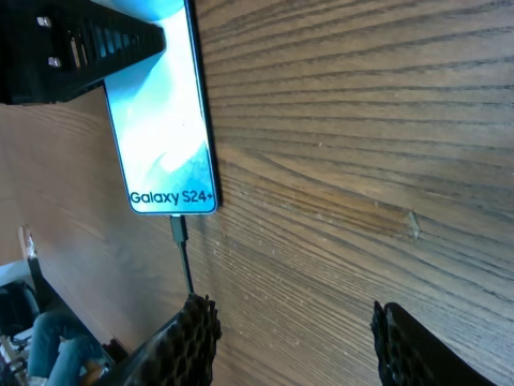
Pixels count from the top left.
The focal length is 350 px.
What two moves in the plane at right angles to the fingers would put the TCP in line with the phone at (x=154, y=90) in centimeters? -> Slide 10.8 cm left and 3.4 cm up.
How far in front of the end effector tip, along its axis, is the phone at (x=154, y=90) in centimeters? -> About 18.3 cm, forward only.
